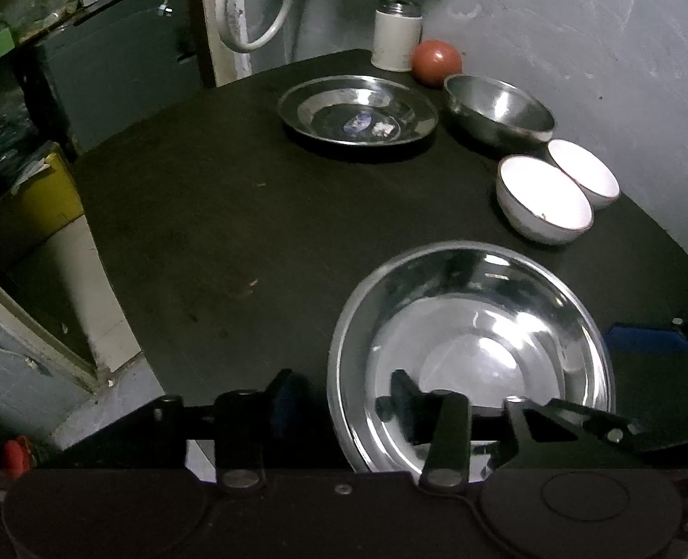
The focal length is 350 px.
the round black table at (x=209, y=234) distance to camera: 24cm
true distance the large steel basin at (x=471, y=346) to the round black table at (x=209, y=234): 19cm
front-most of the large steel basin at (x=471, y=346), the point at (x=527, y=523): the point at (x=527, y=523)
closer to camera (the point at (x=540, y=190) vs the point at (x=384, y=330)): the point at (x=384, y=330)
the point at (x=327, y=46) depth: 56cm
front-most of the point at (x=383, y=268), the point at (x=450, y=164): the point at (x=383, y=268)
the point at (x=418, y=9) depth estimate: 37cm
